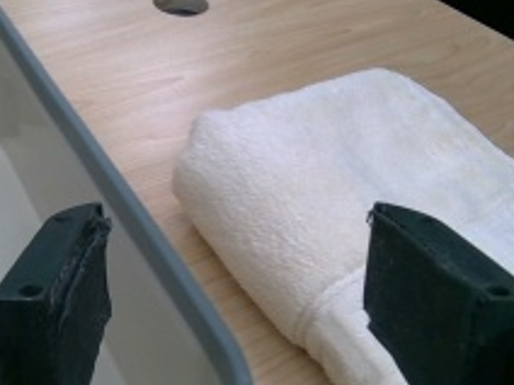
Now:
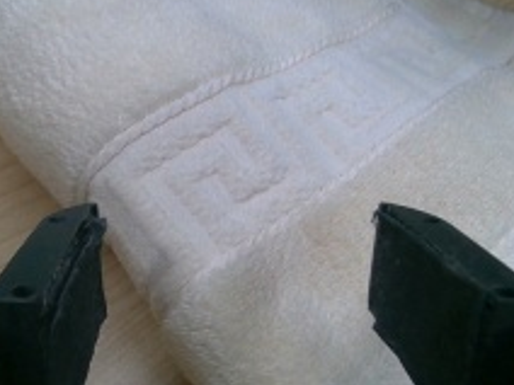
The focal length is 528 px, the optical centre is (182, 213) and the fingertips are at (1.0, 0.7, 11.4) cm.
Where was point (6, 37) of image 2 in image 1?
[248, 199]
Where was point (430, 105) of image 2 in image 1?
out of view
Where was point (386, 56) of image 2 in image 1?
[510, 233]
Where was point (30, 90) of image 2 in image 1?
[268, 240]
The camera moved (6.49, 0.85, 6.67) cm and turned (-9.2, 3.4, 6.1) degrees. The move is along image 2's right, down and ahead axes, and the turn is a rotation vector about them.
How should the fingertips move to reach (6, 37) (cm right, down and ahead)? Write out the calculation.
Match in image 1: (248, 199)
Lens distortion: small
Without the rotation = (248, 199) rotated by (9.2, -3.4, -6.1) degrees = (211, 108)
Parallax in x = 211 - 6 = 205 px
Pixels from centre = 211 - 182 = 29 px
Depth = (focal length * move right - pixels from centre * move ahead) / parallax = (528 * 6.49 - 29 * 6.67) / 205 = (3426.72 - 193.43) / 205 = 3233.29 / 205 = 15.8 cm
Right of the camera = (x - centre x) * depth / focal length = (6 - 182) * 15.8 / 528 = -5.3 cm
Down from the camera = (y - centre y) * depth / focal length = (37 - 213) * 15.8 / 528 = -5.3 cm
From the fingertips = (right, down, depth) - fingertips = (-5.3, -5.3, 15.8) - (1.0, 0.7, 11.4) = (-6.3, -6.0, 4.4) cm
Would the fingertips close on that exact spot? no
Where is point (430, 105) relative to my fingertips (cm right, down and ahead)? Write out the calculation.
Match in image 1: out of view, so can't triangulate
Depth: about 16.5 cm
Right of the camera = (x - centre x) * depth / focal length = (430 - 182) * 16.5 / 528 = 7.8 cm
Down from the camera = (y - centre y) * depth / focal length = (105 - 213) * 16.5 / 528 = -3.4 cm
From the fingertips = (right, down, depth) - fingertips = (7.8, -3.4, 16.5) - (1.0, 0.7, 11.4) = (6.8, -4.1, 5.1) cm
Would the fingertips close on that exact spot? no
